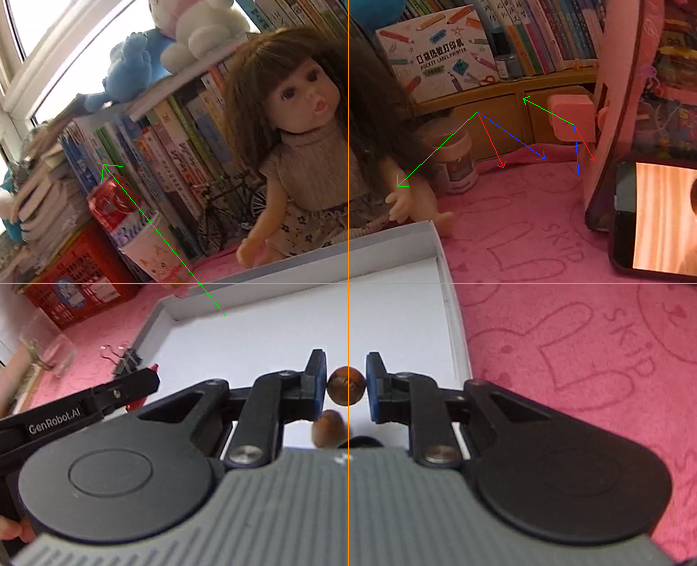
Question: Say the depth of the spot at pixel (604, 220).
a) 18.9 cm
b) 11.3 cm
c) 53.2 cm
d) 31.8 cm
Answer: a

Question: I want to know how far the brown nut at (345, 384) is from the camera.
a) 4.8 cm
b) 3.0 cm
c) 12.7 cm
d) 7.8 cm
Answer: c

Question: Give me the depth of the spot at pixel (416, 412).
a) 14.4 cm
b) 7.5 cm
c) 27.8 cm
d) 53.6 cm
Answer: b

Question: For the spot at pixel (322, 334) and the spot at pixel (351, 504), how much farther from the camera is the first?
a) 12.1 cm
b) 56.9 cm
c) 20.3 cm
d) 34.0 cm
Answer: c

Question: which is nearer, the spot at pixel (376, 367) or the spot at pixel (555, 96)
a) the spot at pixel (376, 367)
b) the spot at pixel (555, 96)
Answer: a

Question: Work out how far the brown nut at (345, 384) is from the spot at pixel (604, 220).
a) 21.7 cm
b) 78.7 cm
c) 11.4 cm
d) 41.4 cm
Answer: a

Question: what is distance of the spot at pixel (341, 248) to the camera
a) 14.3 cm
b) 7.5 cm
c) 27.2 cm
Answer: c

